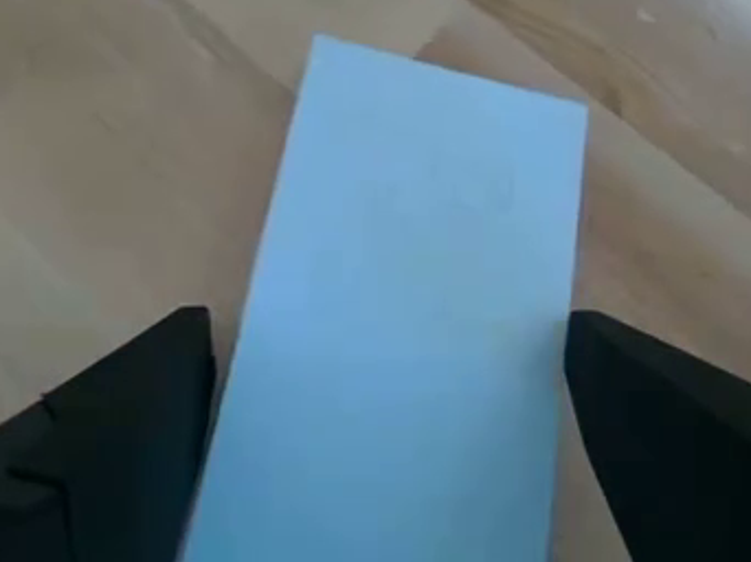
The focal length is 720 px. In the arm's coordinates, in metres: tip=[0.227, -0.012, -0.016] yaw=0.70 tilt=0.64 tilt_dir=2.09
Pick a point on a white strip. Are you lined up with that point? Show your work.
White strip: at (374, 508)
Spot straight below the gripper: (405, 347)
Error right in the picture ~ -0.005 m
Error up in the picture ~ -0.023 m
Picture right, in the arm's axes = (cos(yaw), sin(yaw)) = (cos(0.70), sin(0.70)) = (0.765, 0.644)
Picture up, in the arm's axes = (-sin(yaw), cos(yaw)) = (-0.644, 0.765)
Move = error right * picture right + error up * picture up = -0.005 * (0.765, 0.644) + (-0.023) * (-0.644, 0.765) = (0.011, -0.021) m
New position = tip + move = (0.227, -0.012) + (0.011, -0.021) = (0.238, -0.033) m
Length of the move = sqrt(0.011**2 + (-0.021)**2) = 0.024 m
Lined up (within 0.02 m)? 0.024 >= 0.02, so no
